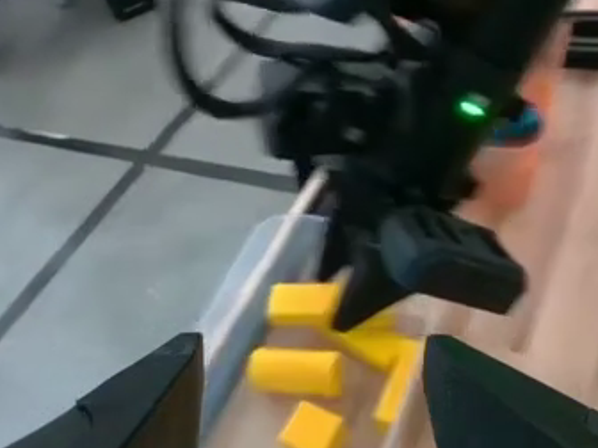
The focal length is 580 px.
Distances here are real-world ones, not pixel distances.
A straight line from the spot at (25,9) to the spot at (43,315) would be 8.9 ft long.
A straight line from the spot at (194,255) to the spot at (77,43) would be 6.5 ft long.
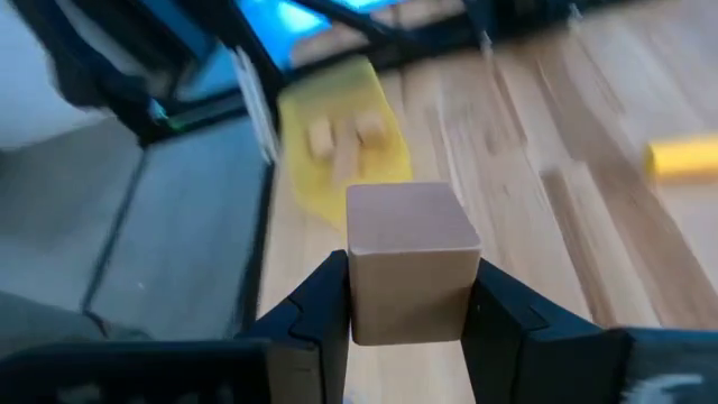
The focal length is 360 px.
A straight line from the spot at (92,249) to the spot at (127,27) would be 5.6 ft long.
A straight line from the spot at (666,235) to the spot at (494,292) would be 1.1 ft long.
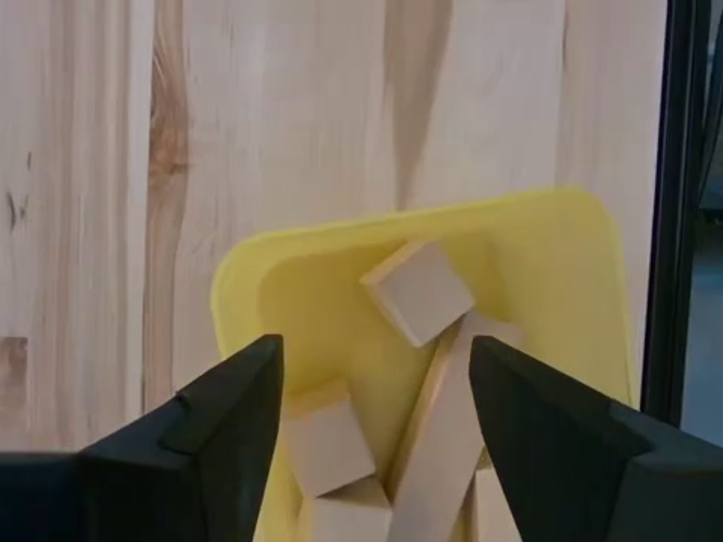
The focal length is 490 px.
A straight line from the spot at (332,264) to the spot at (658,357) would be 0.5 ft long.
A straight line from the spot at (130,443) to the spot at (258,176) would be 0.5 ft long.
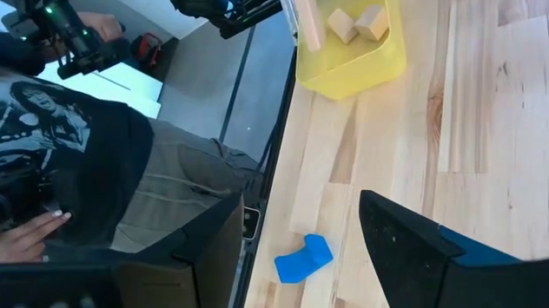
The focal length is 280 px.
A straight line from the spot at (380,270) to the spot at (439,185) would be 0.7 ft long.
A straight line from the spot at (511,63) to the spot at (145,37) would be 14.2 ft long.
